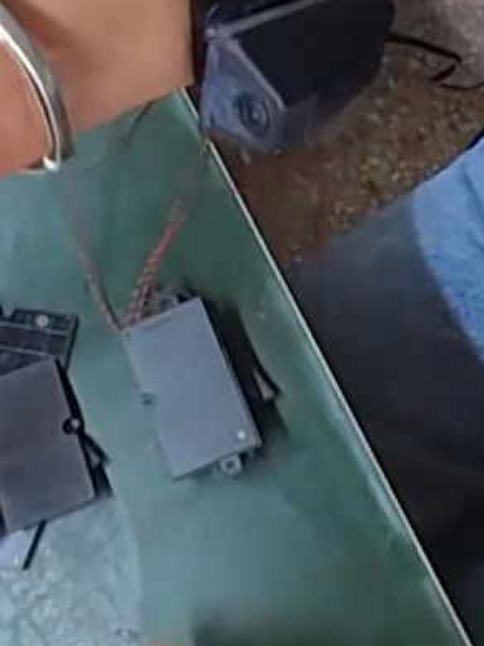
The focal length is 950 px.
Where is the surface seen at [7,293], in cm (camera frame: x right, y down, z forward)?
(-8.0, -1.0, 33.0)

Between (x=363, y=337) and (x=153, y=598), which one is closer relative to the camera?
(x=153, y=598)

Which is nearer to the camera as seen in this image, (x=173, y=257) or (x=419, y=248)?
(x=173, y=257)

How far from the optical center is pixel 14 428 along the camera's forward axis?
0.31 m

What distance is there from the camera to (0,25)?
0.21m

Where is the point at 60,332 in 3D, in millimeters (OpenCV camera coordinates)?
(-61, 3, 326)

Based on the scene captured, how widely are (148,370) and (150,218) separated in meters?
0.06

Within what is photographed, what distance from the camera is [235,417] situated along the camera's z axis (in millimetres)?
296

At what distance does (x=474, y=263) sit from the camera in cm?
47.4

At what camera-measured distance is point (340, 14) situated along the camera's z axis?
0.27 meters

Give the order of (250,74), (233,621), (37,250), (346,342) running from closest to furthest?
(250,74) < (233,621) < (37,250) < (346,342)

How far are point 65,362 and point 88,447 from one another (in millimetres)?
29

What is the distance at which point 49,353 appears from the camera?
0.32 m

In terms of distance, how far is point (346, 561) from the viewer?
300 millimetres

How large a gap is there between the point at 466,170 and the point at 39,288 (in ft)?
0.91

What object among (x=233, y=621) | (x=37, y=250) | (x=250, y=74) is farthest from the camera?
(x=37, y=250)

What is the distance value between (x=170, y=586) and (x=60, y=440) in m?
0.06

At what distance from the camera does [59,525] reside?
312mm

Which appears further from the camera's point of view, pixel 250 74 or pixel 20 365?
pixel 20 365

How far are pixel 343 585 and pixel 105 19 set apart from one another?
0.18 metres

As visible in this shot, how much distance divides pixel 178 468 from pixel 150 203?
0.09 meters

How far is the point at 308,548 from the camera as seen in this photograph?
30.2 cm

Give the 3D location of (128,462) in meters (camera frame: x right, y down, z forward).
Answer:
(-0.036, 0.044, 0.314)
